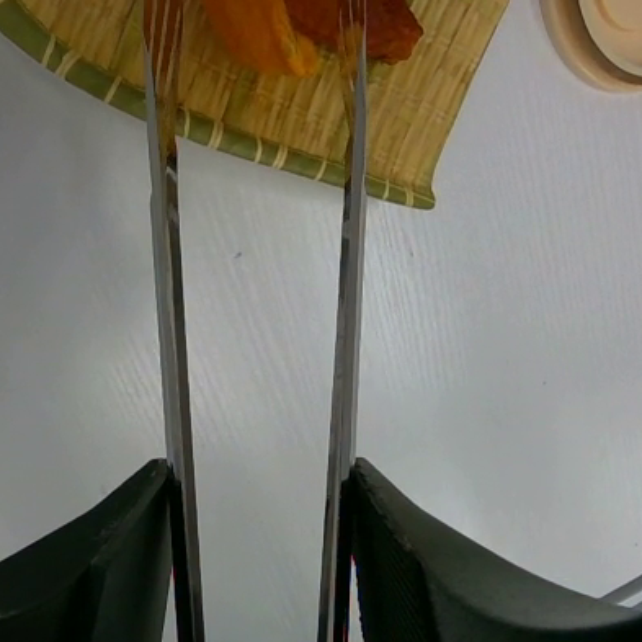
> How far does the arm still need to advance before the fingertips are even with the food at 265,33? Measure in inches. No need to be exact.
6 inches
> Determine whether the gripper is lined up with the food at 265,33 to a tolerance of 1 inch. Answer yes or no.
no
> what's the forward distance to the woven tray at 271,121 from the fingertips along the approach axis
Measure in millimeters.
157 millimeters
